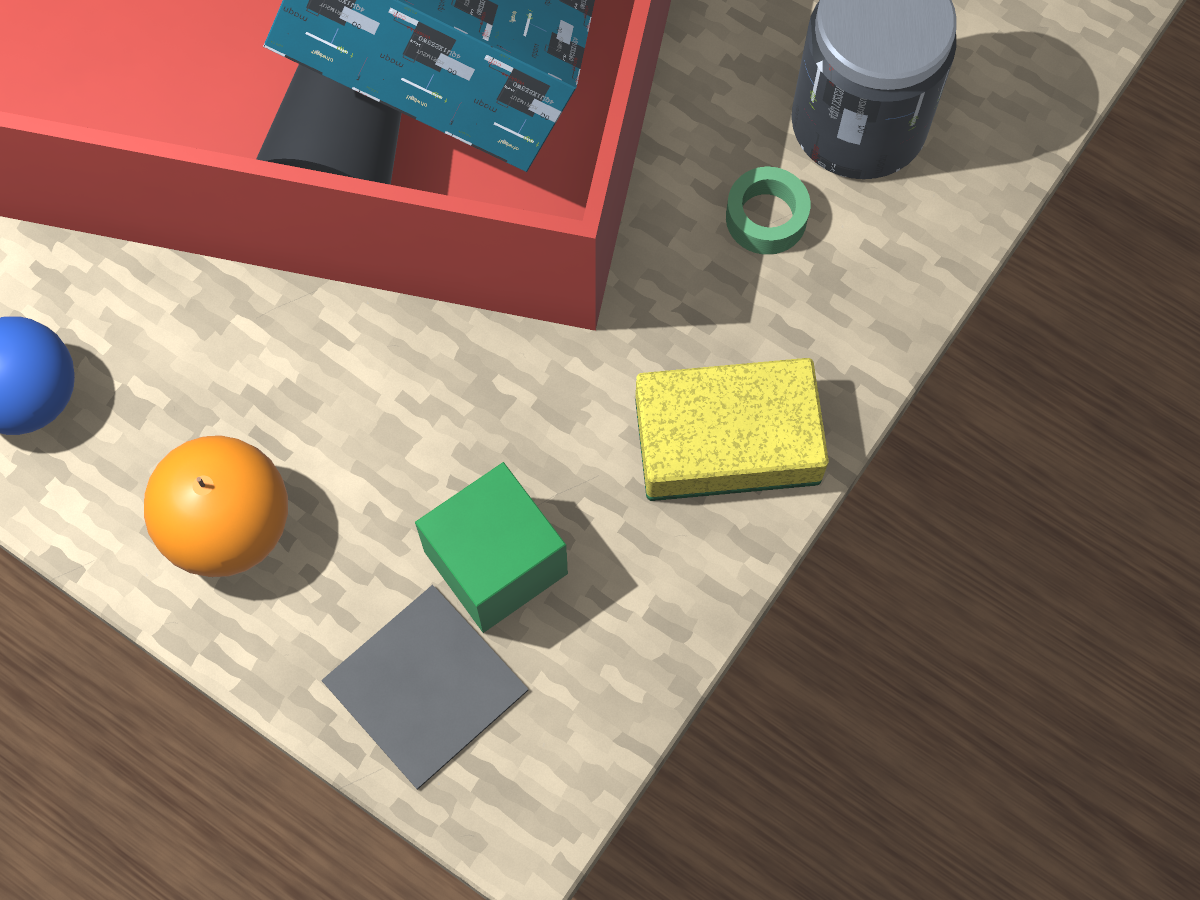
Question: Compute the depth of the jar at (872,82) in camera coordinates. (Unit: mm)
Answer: 983

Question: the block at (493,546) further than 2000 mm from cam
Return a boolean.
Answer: false

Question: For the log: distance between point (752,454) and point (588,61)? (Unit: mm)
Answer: 288

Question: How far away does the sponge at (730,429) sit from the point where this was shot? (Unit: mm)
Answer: 990

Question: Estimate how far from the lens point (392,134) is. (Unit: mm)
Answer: 1035

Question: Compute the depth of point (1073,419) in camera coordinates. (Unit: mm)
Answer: 1915

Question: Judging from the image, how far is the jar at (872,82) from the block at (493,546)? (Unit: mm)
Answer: 329

